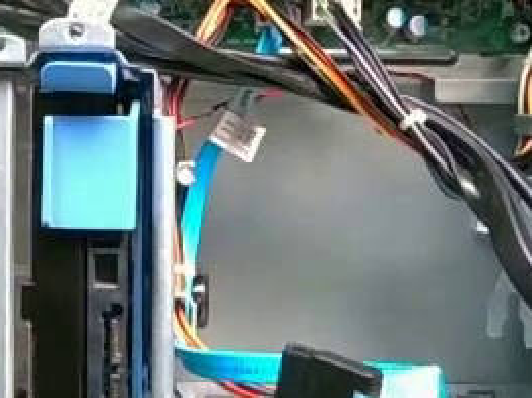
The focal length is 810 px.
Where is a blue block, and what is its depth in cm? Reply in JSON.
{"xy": [90, 151], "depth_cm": 18.4}
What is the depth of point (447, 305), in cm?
34.3
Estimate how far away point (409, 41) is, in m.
0.325
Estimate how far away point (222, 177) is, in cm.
34.3
